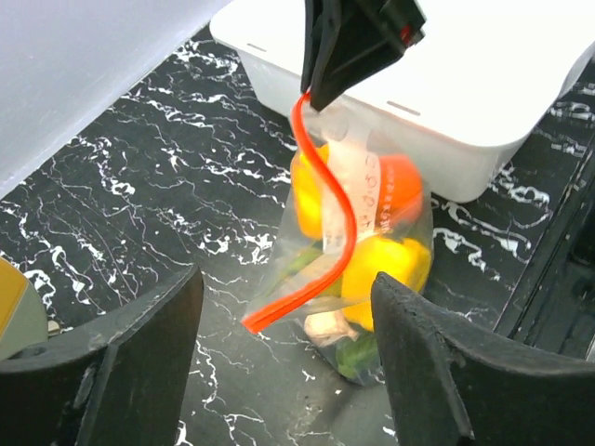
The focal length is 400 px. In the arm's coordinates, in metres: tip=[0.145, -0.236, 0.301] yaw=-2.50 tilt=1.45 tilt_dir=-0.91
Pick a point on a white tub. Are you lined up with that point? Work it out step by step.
White tub: at (460, 99)
Where the gripper would land, going straight down: (334, 406)
Offset right in the picture ≈ 0.143 m
Offset up in the picture ≈ 0.246 m
Picture right, in the arm's axes = (cos(yaw), sin(yaw)) = (cos(-2.50), sin(-2.50)) = (-0.801, -0.598)
Picture up, in the arm's axes = (-sin(yaw), cos(yaw)) = (0.598, -0.801)
Move = offset right × picture right + offset up × picture up = 0.143 × (-0.801, -0.598) + 0.246 × (0.598, -0.801) = (0.033, -0.283) m
Target = tip + move = (0.145, -0.236) + (0.033, -0.283) = (0.178, -0.519) m
Distance to move = √(0.033² + (-0.283)²) = 0.285 m
Lined up (within 0.02 m)? 0.285 ≥ 0.02, so no
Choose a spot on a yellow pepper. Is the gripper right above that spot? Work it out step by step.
Yellow pepper: at (389, 255)
Where the gripper would land, going straight down: (334, 406)
Offset right in the picture ≈ 0.057 m
Offset up in the picture ≈ 0.093 m
Picture right, in the arm's axes = (cos(yaw), sin(yaw)) = (cos(-2.50), sin(-2.50)) = (-0.801, -0.598)
Picture up, in the arm's axes = (-sin(yaw), cos(yaw)) = (0.598, -0.801)
Move = offset right × picture right + offset up × picture up = 0.057 × (-0.801, -0.598) + 0.093 × (0.598, -0.801) = (0.010, -0.109) m
Target = tip + move = (0.145, -0.236) + (0.010, -0.109) = (0.155, -0.345) m
Distance to move = √(0.010² + (-0.109)²) = 0.109 m
Lined up (within 0.02 m)? 0.109 ≥ 0.02, so no
